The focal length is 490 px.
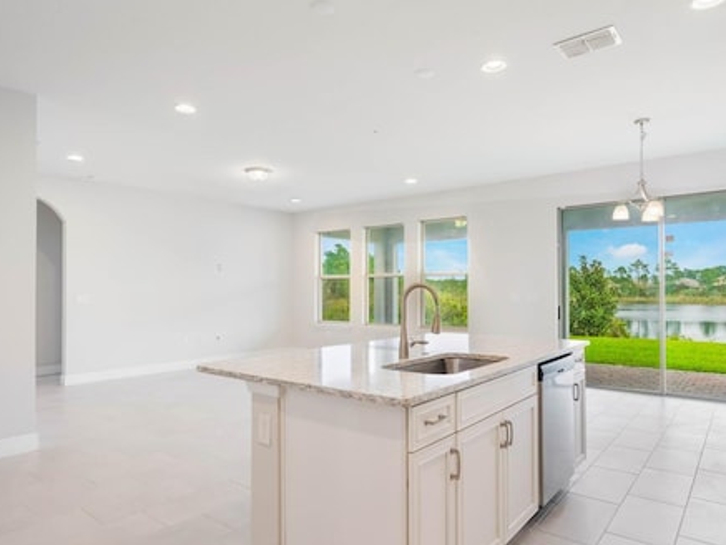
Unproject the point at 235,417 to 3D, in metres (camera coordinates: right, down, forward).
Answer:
(-1.23, 1.40, 4.60)

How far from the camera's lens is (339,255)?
29.2ft

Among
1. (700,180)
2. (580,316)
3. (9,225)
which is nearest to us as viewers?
(9,225)

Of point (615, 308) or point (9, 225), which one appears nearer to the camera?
point (9, 225)

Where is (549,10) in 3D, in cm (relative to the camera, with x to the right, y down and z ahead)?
(98, -137, 260)

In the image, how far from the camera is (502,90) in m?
3.63

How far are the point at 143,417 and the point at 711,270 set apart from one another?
6.24 meters

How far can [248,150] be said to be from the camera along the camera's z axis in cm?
516

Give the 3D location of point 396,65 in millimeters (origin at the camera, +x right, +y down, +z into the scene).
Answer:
(216, -1350, 3221)

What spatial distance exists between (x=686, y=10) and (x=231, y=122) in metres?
3.32

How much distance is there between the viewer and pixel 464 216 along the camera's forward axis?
23.7ft

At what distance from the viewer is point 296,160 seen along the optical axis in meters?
5.59

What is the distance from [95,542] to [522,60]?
364 centimetres

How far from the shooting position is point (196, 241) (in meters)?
7.83

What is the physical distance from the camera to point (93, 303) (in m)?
6.57

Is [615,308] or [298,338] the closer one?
[615,308]

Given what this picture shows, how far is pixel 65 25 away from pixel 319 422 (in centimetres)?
261

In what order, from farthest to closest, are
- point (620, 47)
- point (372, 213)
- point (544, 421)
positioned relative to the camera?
point (372, 213)
point (620, 47)
point (544, 421)

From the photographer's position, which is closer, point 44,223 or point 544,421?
point 544,421

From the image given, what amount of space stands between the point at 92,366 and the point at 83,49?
481 cm

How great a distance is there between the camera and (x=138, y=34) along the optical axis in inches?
111

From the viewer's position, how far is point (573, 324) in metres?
6.36

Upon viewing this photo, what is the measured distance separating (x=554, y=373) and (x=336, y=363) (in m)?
1.23
